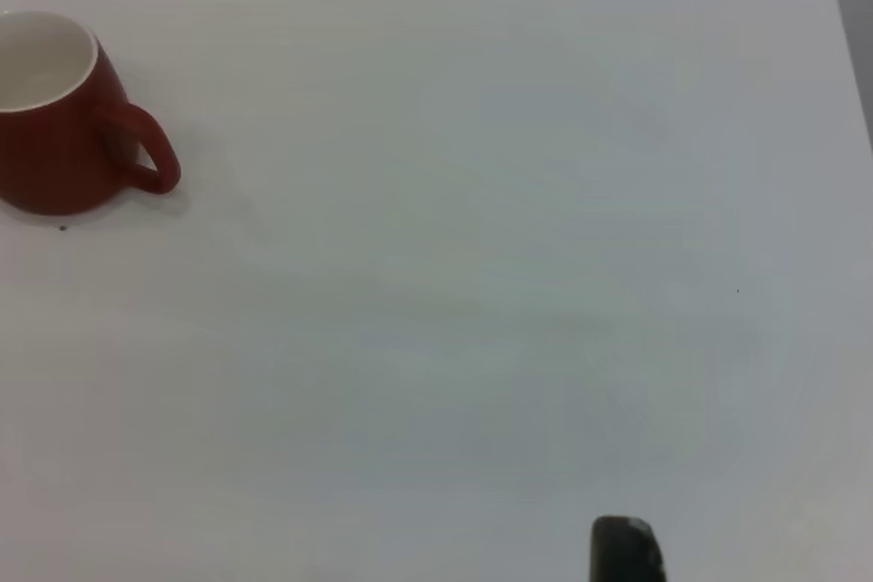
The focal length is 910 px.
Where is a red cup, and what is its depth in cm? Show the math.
Pixel: (71, 133)
Edges: (89, 32), (89, 208)
Span in the image = 208 - 32 = 176 px
Physical span ≈ 10.2 cm
Depth = focal length · physical span / span in the image = 910 · 10.2 / 176 = 52.7 cm
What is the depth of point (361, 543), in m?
0.47
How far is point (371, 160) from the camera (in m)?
0.59
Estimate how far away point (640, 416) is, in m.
0.52
